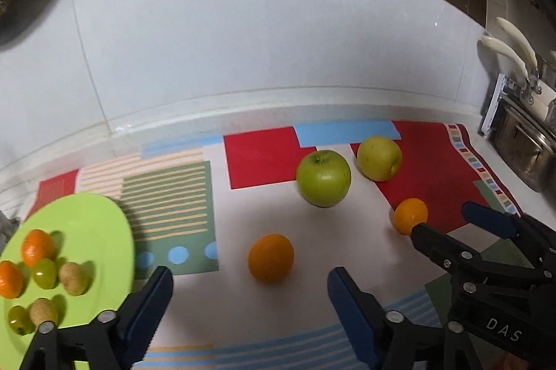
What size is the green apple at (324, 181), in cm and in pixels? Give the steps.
True size ≈ 4.9 cm
Edge pixels: (316, 151), (332, 206)
Size in pixels = √((332 - 316)² + (206 - 151)²) = 57 px
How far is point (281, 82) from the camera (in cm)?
25.9
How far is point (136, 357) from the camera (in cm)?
6.2
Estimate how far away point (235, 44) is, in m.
0.216
